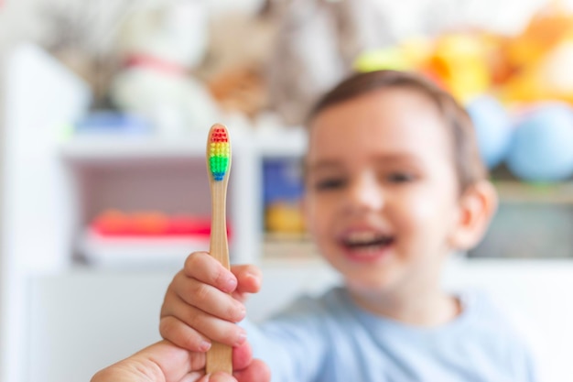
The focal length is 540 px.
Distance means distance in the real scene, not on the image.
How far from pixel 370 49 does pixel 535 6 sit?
431 millimetres

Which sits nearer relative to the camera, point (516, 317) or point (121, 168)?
point (516, 317)

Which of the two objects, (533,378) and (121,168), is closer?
(533,378)

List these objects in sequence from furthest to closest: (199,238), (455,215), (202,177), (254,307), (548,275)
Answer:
(202,177)
(199,238)
(548,275)
(455,215)
(254,307)

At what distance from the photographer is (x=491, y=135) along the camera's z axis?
845 mm

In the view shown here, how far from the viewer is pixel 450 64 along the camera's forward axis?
3.13ft

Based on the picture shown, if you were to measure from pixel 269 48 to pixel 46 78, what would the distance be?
45 cm

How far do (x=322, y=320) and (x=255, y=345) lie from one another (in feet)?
0.55

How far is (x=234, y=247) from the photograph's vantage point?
2.94 ft

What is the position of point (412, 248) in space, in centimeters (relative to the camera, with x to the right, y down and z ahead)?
(12, 5, 50)

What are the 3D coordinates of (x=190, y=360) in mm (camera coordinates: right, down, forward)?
(-47, 84, 269)

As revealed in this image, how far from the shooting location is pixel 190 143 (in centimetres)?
90

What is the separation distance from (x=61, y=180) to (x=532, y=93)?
2.75 ft

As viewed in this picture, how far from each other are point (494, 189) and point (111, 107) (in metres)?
0.75

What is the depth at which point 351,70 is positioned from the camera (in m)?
0.98

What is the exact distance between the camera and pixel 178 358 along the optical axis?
0.87 feet

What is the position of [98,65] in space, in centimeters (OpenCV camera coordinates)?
(-42, -28, 121)

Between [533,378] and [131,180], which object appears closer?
[533,378]

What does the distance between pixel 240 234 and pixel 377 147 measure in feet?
1.44

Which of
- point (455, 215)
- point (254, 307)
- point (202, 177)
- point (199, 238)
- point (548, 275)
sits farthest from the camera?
point (202, 177)

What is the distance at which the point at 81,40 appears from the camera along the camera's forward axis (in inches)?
47.9

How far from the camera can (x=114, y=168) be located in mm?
1152

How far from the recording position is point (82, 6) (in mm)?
1229
